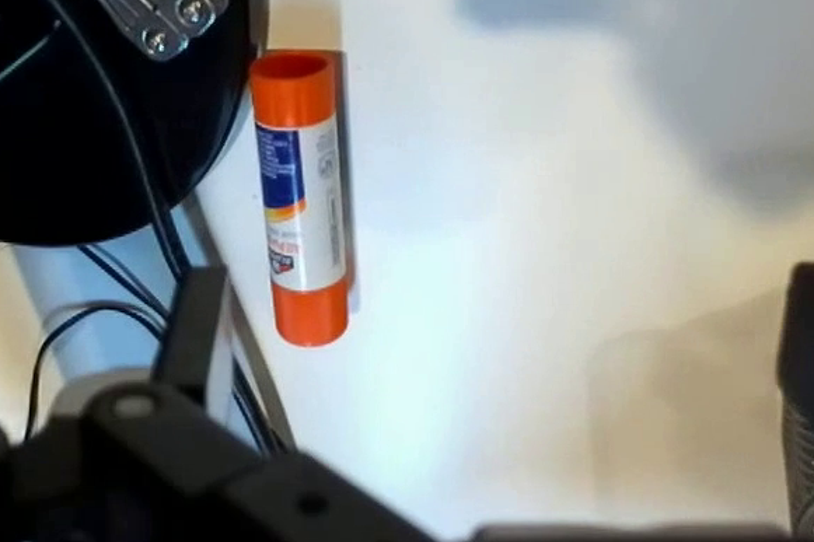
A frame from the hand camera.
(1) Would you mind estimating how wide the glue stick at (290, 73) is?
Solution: 2.6 cm
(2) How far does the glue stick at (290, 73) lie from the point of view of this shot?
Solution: 31.8 cm
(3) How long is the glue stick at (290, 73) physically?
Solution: 10.4 cm
